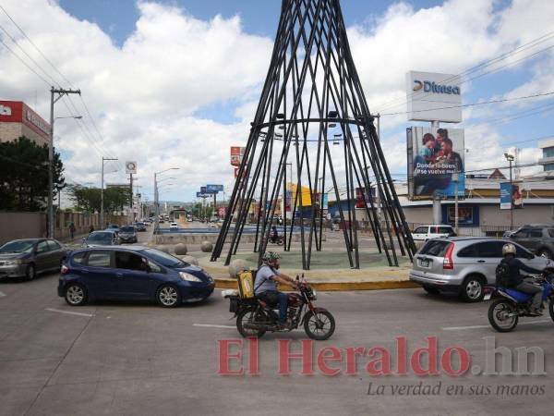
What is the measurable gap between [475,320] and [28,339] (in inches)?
312

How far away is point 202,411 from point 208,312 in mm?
5524

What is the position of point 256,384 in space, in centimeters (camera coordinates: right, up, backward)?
(-24, -205, -600)

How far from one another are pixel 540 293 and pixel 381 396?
438cm

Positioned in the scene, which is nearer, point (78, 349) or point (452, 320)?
point (78, 349)

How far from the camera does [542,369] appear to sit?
256 inches

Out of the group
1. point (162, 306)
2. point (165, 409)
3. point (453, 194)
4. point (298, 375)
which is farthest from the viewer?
point (453, 194)

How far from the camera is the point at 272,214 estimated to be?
16609mm

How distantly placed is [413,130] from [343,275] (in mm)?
36313

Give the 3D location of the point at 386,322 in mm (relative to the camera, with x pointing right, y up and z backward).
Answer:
(2044, -2130, -9594)

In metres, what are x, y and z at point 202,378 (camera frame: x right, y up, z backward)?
(-0.90, -2.06, -6.21)

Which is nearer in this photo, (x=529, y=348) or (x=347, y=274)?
(x=529, y=348)

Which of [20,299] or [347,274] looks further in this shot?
[347,274]

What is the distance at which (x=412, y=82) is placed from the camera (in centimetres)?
4812

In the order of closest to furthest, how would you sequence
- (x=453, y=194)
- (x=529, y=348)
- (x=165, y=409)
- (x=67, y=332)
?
(x=165, y=409) → (x=529, y=348) → (x=67, y=332) → (x=453, y=194)

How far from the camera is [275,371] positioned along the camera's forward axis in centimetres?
652

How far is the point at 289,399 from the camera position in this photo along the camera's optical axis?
18.0 ft

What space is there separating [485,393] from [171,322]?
19.2 feet

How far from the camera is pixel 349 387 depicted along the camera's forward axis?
19.2 ft

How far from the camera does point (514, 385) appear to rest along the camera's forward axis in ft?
19.3

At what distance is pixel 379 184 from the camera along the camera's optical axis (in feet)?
60.1

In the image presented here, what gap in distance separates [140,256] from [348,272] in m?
6.62

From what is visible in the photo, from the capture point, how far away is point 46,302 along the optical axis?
40.1 feet
